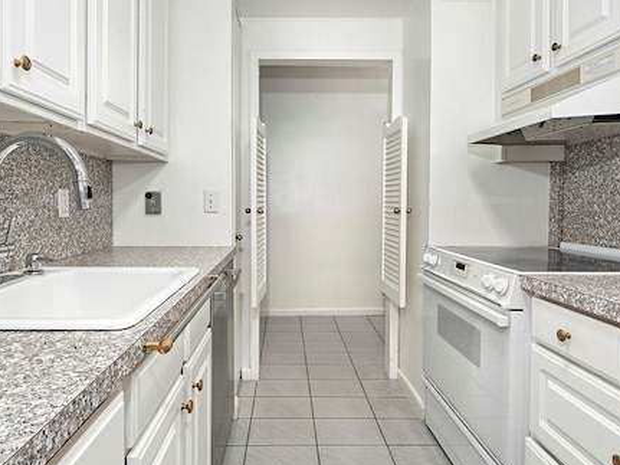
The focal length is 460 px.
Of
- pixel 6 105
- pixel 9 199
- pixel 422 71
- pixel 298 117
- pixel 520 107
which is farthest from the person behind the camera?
pixel 298 117

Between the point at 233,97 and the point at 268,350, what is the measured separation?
188cm

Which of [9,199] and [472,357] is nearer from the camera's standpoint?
[9,199]

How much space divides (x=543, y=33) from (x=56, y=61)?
1.80m

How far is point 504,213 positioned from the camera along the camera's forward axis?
2.34 metres

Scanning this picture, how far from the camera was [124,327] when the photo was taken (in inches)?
30.3

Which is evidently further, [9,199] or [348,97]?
[348,97]

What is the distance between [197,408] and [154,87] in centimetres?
135

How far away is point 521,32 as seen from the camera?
6.78ft

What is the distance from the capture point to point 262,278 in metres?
2.83

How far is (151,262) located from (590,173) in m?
1.94

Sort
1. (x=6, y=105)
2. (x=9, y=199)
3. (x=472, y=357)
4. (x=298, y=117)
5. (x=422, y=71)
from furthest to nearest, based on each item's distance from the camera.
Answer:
(x=298, y=117)
(x=422, y=71)
(x=472, y=357)
(x=9, y=199)
(x=6, y=105)

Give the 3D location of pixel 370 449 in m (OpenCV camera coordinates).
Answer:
(0.27, 0.97, 2.05)

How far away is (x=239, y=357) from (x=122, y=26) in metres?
1.85

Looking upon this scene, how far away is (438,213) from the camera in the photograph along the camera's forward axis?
231 cm

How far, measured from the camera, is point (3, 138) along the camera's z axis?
1.34 meters

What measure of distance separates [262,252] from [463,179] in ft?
4.12

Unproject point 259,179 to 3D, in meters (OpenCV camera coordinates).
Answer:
(-0.30, -0.31, 2.68)

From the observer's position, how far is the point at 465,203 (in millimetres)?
2322

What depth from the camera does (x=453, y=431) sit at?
1882mm

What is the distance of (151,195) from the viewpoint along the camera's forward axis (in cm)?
225

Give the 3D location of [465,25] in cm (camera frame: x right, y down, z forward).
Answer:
(77, -103, 231)

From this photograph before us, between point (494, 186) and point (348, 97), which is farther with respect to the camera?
point (348, 97)
